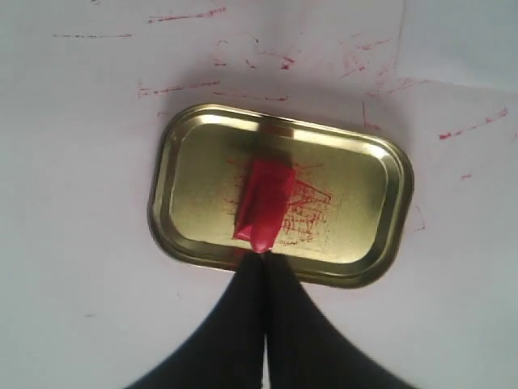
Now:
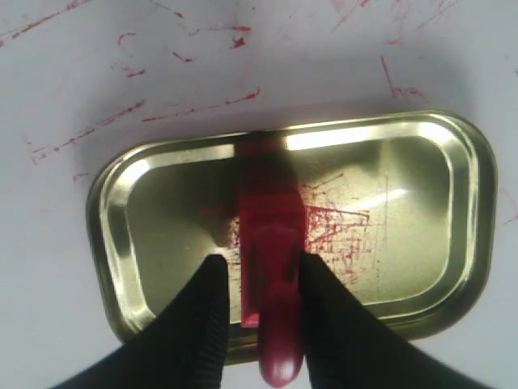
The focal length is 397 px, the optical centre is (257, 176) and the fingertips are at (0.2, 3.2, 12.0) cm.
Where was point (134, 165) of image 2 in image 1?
[198, 117]
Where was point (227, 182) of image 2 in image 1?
[249, 147]
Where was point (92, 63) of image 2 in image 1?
[197, 50]
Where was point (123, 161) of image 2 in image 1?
[193, 112]
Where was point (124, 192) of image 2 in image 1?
[185, 132]
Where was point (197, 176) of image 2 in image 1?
[232, 137]
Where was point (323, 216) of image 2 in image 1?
[302, 189]
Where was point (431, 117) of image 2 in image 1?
[382, 145]
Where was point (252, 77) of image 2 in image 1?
[286, 88]
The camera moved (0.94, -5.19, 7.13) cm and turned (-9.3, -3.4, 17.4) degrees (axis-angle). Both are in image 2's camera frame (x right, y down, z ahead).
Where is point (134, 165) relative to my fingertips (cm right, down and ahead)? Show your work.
In image 1: (198, 117)
Lens distortion: small
Without the rotation = (198, 117) rotated by (9.3, 3.4, -17.4) degrees = (195, 68)
Parallax in y = 68 − 165 = -97 px
Pixels from centre = 68 − 176 = -108 px
Depth = (focal length × move down − pixels from centre × move ahead) ÷ parallax = (397 × (-5.19) − (-108) × 7.13) ÷ (-97) = (-2060.43 − (-770.04)) ÷ (-97) = -1290.39 ÷ (-97) = 13.3 cm
Right of the camera = (x − centre x) × depth ÷ focal length = (134 − 257) × 13.3 ÷ 397 = -4.1 cm
Down from the camera = (y − centre y) × depth ÷ focal length = (165 − 176) × 13.3 ÷ 397 = -0.4 cm
From the fingertips = (right, down, depth) − fingertips = (-4.1, -0.4, 13.3) − (0.2, 3.2, 12.0) = (-4.3, -3.6, 1.3) cm
Between the fingers? no
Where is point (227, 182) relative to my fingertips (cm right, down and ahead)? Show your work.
In image 1: (249, 147)
Lens distortion: small
Without the rotation = (249, 147) rotated by (9.3, 3.4, -17.4) degrees = (254, 82)
Parallax in y = 82 − 182 = -100 px
Pixels from centre = 82 − 176 = -94 px
Depth = (focal length × move down − pixels from centre × move ahead) ÷ parallax = (397 × (-5.19) − (-94) × 7.13) ÷ (-100) = (-2060.43 − (-670.22)) ÷ (-100) = -1390.21 ÷ (-100) = 13.9 cm
Right of the camera = (x − centre x) × depth ÷ focal length = (227 − 257) × 13.9 ÷ 397 = -1.1 cm
Down from the camera = (y − centre y) × depth ÷ focal length = (182 − 176) × 13.9 ÷ 397 = 0.2 cm
From the fingertips = (right, down, depth) − fingertips = (-1.1, 0.2, 13.9) − (0.2, 3.2, 12.0) = (-1.3, -3.0, 1.9) cm
Between the fingers? no
